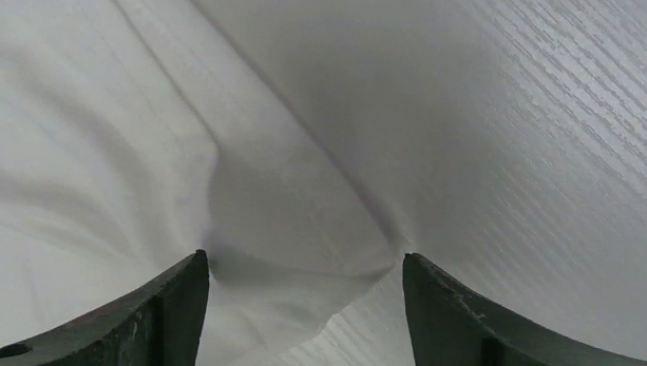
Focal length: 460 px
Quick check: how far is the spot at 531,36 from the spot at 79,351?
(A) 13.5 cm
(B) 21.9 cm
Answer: (A)
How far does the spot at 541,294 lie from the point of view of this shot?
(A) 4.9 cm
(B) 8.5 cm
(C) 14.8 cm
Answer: (C)
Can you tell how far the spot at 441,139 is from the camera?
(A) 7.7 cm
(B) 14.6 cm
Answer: (B)
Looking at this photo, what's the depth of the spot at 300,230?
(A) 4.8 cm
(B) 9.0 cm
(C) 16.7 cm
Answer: (C)
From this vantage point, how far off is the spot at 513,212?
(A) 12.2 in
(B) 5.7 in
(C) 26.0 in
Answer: (B)
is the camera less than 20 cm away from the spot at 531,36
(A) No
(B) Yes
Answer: (B)
